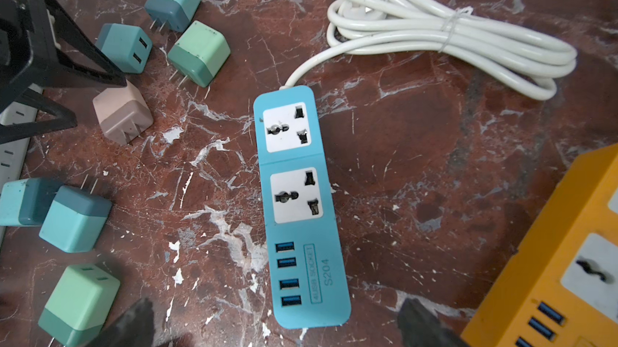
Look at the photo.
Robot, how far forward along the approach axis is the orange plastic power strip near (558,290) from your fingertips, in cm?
3.2 cm
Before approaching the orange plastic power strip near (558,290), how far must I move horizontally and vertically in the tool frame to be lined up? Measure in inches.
Right 6.1 in / down 1.1 in
